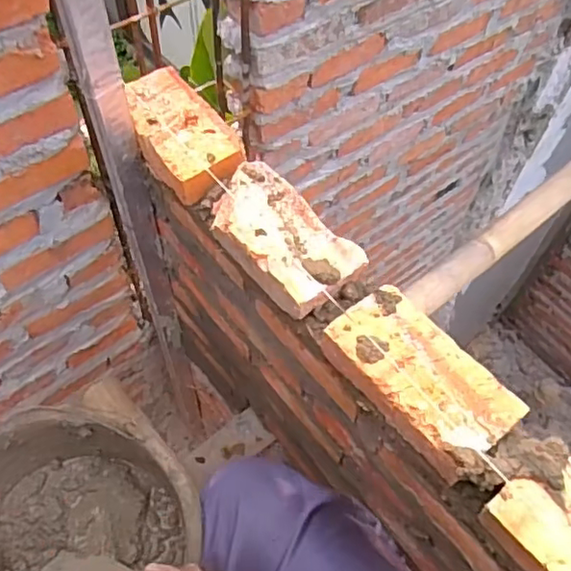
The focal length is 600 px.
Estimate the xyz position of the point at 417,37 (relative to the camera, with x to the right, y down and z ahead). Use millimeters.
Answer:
(224, -419, 1010)

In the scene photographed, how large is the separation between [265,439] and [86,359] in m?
0.35

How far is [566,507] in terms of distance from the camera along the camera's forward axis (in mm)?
430

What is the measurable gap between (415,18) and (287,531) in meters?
0.81

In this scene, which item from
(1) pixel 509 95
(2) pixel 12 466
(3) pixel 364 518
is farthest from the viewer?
(1) pixel 509 95

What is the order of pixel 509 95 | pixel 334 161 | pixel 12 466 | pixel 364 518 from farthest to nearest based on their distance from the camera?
1. pixel 509 95
2. pixel 334 161
3. pixel 12 466
4. pixel 364 518

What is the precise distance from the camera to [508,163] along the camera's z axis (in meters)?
1.78

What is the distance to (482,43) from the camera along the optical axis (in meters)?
1.17

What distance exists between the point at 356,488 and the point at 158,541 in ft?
0.76

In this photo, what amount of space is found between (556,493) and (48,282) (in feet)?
2.15

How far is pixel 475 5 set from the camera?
1055 millimetres

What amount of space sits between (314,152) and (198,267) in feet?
1.33

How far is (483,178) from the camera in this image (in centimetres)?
178.7

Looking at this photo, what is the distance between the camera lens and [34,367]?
941 mm

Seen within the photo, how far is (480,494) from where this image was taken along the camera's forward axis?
1.453ft

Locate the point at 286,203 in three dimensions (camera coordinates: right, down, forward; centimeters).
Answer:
(0.1, -7.9, 57.3)

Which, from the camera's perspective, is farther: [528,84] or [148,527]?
[528,84]

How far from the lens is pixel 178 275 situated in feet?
2.74

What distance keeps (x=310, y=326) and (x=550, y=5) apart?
1.09 m

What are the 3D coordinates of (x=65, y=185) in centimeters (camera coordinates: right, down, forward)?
(-26.4, -12.1, 71.6)

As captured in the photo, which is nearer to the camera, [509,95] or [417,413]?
[417,413]

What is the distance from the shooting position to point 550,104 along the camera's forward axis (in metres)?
1.62
